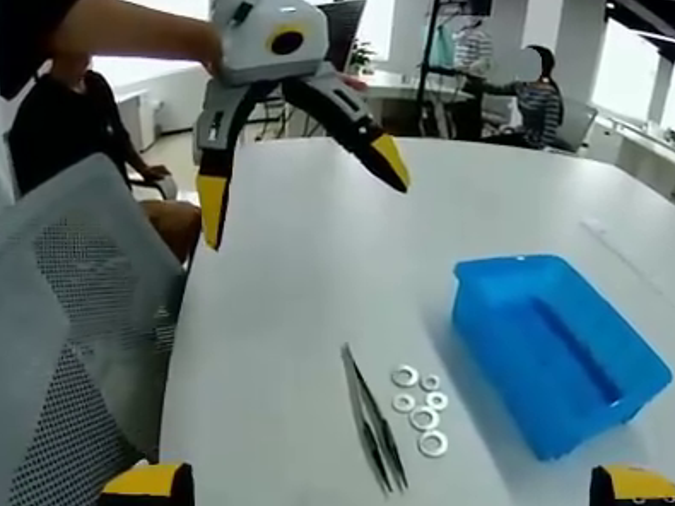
Query: Please tell me the depth of the blue plastic container at 557,346 as seen from the camera. In centimetres, please.
Result: Around 26.5 centimeters.
Query: what's the real distance the blue plastic container at 557,346 to point 173,106
In centimetres, please.
Result: approx 476.9 centimeters
Query: Estimate how far from the lens point 381,195 is. In centimetres, please.
Result: Somewhere near 53.1 centimeters.
Query: Which object has the greater depth, point 144,100 or point 438,498?
Result: Probably point 144,100.
Query: Which has the lower depth value, point 441,64 or point 402,152?
Result: Closer: point 402,152
Query: Next, the distance between point 381,195 and point 441,64. In centimetres, please.
Result: The distance is about 170.4 centimeters.
Query: From where the camera sits, does point 578,207 lie nearer than point 173,106? Write 1 for yes and 0 for no.
Result: 1
Query: distance between point 578,207 and point 438,498 in centimetres?
Result: Estimated: 59.9 centimeters.
